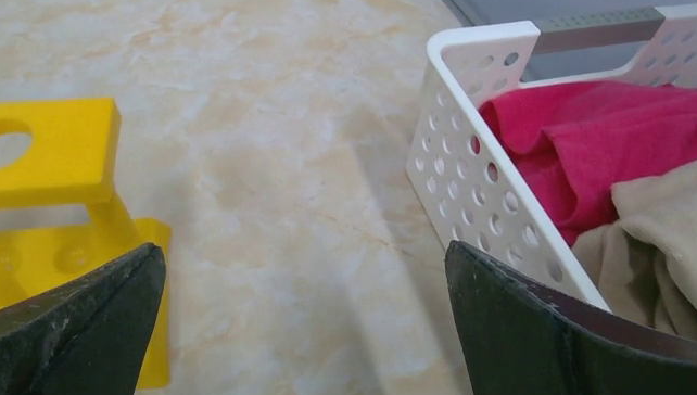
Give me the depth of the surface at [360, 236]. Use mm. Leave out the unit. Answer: 248
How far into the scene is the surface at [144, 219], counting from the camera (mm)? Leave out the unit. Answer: 222
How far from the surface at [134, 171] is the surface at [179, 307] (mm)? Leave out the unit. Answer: 86
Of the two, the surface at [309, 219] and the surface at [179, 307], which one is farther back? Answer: surface at [309, 219]
